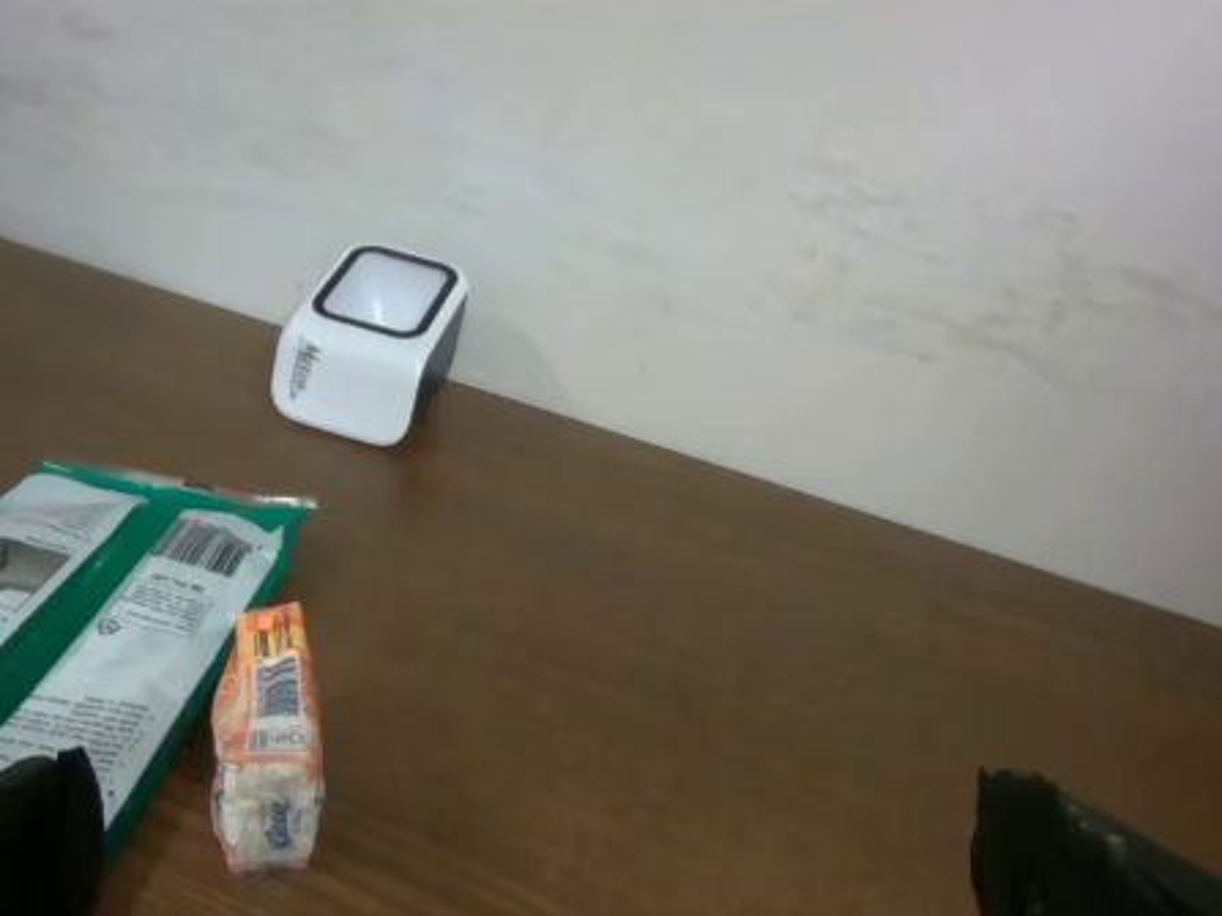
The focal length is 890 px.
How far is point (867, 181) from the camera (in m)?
0.534
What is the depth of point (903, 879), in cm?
33.3
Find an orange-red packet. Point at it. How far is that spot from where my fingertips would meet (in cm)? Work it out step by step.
Where the fingertips would meet: at (515, 815), depth ≈ 9.5 cm
Orange-red packet: at (266, 805), depth ≈ 26.1 cm
Ahead = object depth − fingertip depth = 26.1 − 9.5 = 16.6 cm
Right of the fingertips ≈ -7.4 cm
Down from the fingertips ≈ 5.8 cm
Straight-line distance = √(ahead² + right² + down²) = √(16.6² + (-7.4)² + 5.8²) = 19.1 cm
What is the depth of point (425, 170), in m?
0.609
